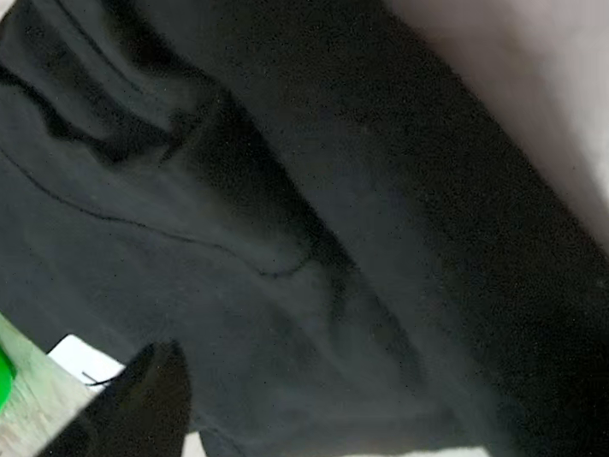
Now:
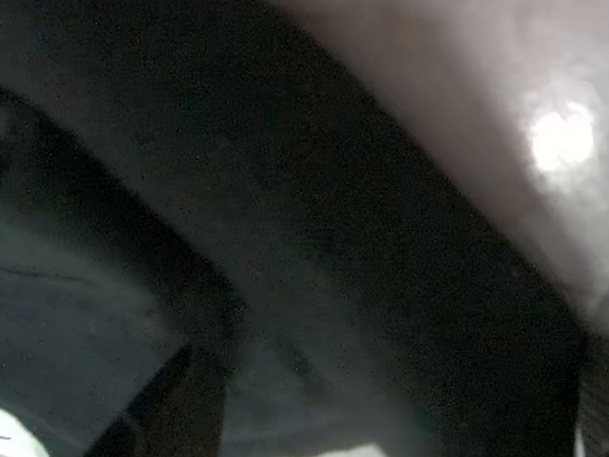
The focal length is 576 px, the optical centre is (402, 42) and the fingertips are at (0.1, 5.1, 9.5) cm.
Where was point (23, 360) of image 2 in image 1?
[161, 319]
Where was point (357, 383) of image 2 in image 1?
[448, 371]
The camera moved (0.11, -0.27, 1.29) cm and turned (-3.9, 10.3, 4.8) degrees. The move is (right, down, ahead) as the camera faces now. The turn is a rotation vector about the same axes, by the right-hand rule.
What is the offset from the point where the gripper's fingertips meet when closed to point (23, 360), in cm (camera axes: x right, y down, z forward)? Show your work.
Match in image 1: (161, 319)
Lens distortion: small, but non-square pixels can throw off triangulation
Depth by eye: about 13.1 cm
Right of the camera: about -8.6 cm
Down from the camera: about 6.8 cm
From the fingertips = (right, down, depth) - fingertips = (-8.6, 6.8, 13.1) - (0.1, 5.1, 9.5) = (-8.7, 1.7, 3.6) cm
Between the fingers? no
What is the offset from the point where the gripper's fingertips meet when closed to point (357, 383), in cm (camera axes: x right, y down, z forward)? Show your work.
Match in image 1: (448, 371)
Lens distortion: small
Without the rotation = (448, 371) rotated by (3.9, -10.3, -4.8) degrees = (369, 320)
Parallax in y = 320 - 383 = -63 px
Pixels from centre = 320 - 42 = 278 px
Depth = (focal length * move down - pixels from centre * move ahead) / parallax = (576 * (-0.27) - 278 * 1.29) / (-63) = (-155.52 - 358.62) / (-63) = -514.14 / (-63) = 8.2 cm
Right of the camera: about -0.6 cm
Down from the camera: about 4.5 cm
From the fingertips = (right, down, depth) - fingertips = (-0.6, 4.5, 8.2) - (0.1, 5.1, 9.5) = (-0.7, -0.6, -1.3) cm
Between the fingers? maybe
